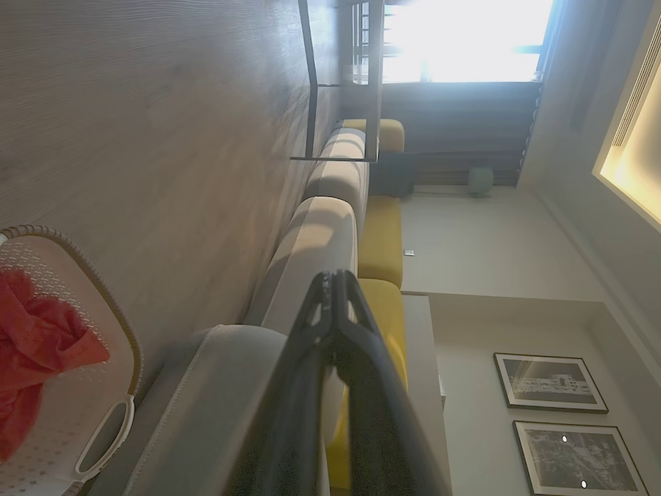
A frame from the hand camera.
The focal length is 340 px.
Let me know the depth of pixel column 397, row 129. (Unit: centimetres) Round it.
300 centimetres
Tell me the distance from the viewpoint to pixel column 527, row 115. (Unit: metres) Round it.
3.61 metres
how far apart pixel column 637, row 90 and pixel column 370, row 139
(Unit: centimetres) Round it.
254 centimetres
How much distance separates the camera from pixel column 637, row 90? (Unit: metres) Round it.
2.51 metres
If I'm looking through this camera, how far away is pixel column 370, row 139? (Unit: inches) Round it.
67 inches
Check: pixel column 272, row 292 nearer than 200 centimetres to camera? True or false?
true
